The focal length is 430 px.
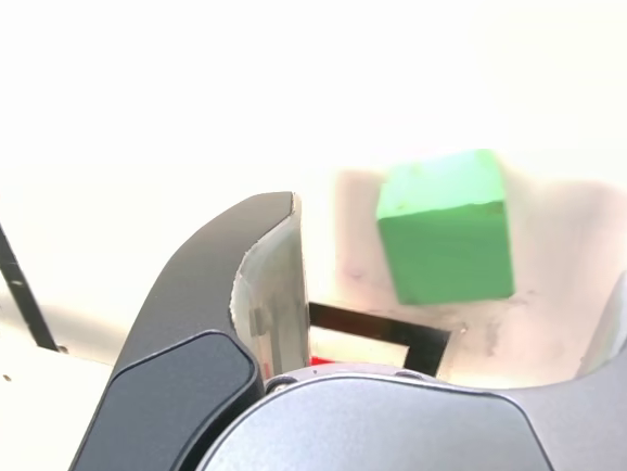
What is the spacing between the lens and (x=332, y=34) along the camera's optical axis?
0.494 feet

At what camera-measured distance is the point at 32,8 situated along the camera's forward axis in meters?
0.17

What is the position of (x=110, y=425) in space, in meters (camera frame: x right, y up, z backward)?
(-0.030, -0.028, -0.061)

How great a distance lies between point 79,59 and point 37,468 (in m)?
0.50

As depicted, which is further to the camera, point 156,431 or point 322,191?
point 322,191

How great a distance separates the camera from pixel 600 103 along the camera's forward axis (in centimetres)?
14.4

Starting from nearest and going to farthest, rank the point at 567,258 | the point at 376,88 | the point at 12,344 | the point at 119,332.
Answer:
the point at 376,88 → the point at 567,258 → the point at 119,332 → the point at 12,344

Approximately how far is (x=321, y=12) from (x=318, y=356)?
0.588ft

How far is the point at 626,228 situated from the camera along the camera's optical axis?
16.5cm

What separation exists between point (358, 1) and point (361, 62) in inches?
0.78

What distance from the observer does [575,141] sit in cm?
15.2

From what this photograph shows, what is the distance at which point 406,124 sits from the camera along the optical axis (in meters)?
0.16

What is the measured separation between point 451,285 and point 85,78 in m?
0.18

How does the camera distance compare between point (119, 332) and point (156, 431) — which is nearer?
point (156, 431)

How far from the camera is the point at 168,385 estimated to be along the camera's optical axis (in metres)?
0.07

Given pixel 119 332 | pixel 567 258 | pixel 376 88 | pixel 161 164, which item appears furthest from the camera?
pixel 119 332

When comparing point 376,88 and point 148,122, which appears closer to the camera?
point 376,88

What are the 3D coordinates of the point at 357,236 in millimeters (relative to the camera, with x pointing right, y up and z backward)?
(20, 0, -196)

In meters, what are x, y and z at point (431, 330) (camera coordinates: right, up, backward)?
(0.060, -0.048, -0.217)

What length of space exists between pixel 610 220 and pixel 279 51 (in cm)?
14.2

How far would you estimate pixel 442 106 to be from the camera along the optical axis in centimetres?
15.6

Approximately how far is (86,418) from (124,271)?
20.7 centimetres

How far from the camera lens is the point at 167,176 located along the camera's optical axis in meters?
0.20
